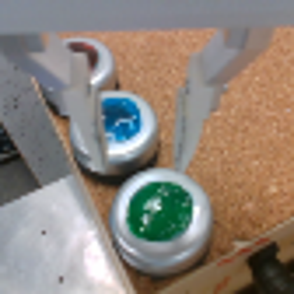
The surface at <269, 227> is 0 millimeters above the work surface.
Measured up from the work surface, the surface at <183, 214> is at 40 millimeters.
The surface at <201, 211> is 35 millimeters above the work surface.
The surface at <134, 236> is 37 millimeters above the work surface.
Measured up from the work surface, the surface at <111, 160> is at 34 millimeters.
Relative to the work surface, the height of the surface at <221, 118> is 0 millimeters.
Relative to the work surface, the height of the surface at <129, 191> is 36 millimeters.
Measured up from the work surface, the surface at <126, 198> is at 36 millimeters.
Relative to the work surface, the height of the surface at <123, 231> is 36 millimeters.
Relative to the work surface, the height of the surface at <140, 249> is 34 millimeters.
